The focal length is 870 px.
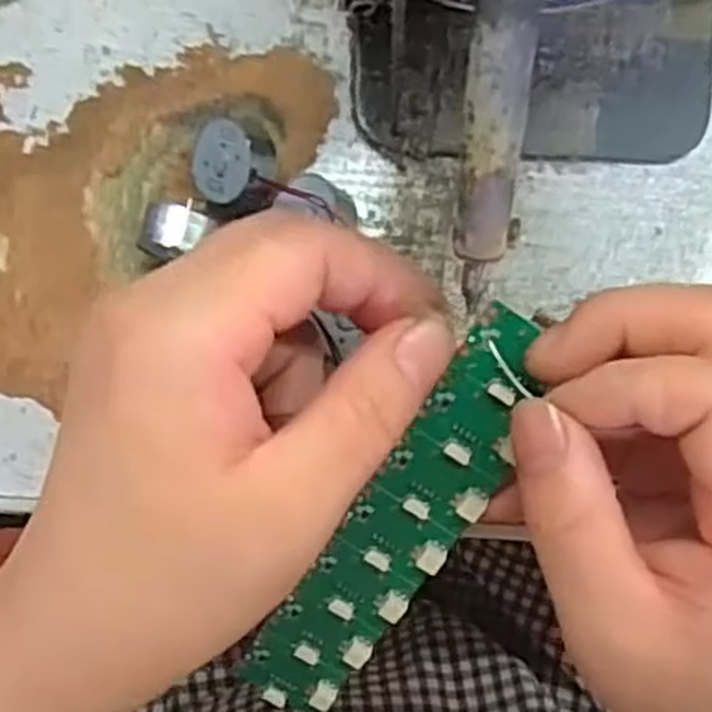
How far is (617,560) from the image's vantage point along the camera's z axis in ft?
0.62

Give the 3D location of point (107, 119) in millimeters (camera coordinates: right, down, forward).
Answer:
(-76, -70, 293)

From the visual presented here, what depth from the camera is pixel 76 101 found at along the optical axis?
0.965ft

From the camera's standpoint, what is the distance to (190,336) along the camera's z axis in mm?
174

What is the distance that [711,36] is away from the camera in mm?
287

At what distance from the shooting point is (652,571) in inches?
7.61

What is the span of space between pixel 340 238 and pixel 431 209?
3.63 inches

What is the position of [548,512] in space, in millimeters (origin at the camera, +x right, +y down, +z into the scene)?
(45, 37, 194)

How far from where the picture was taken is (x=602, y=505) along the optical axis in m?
0.19

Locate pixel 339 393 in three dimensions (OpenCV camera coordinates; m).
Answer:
(-0.003, 0.009, 0.191)

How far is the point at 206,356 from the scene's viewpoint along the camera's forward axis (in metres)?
0.17

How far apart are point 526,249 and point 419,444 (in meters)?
0.09

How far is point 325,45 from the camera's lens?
294 mm

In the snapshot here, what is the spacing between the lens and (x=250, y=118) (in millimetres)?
293
